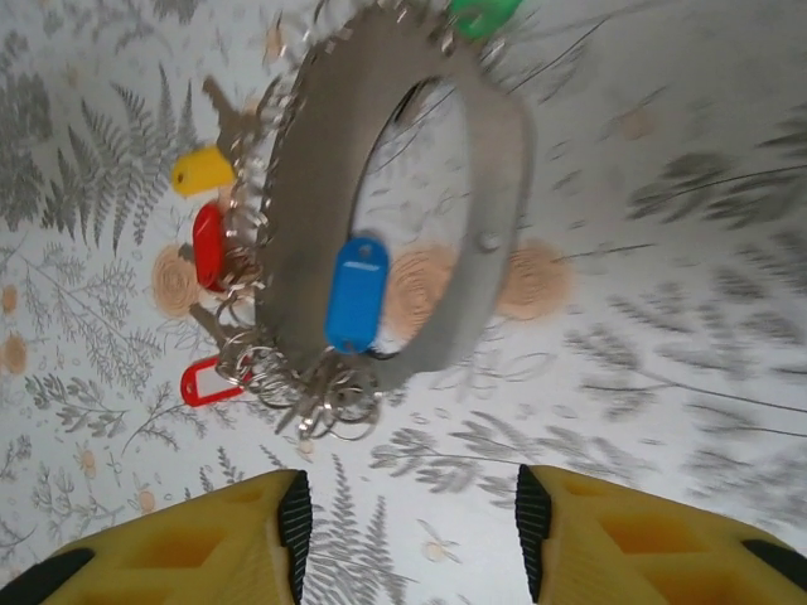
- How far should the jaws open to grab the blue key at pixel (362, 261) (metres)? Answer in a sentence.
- A gripper closing on the blue key at pixel (362, 261) needs an opening of about 0.022 m.
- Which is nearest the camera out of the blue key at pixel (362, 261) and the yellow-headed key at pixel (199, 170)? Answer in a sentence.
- In this photo, of the blue key at pixel (362, 261) and the yellow-headed key at pixel (199, 170), the one closer to the camera is the blue key.
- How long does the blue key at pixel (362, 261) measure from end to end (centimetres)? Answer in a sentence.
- At full length, the blue key at pixel (362, 261) measures close to 5.0 cm.
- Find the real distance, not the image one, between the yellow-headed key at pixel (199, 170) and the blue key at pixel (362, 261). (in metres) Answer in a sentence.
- distance from the yellow-headed key at pixel (199, 170) to the blue key at pixel (362, 261) is roughly 0.108 m
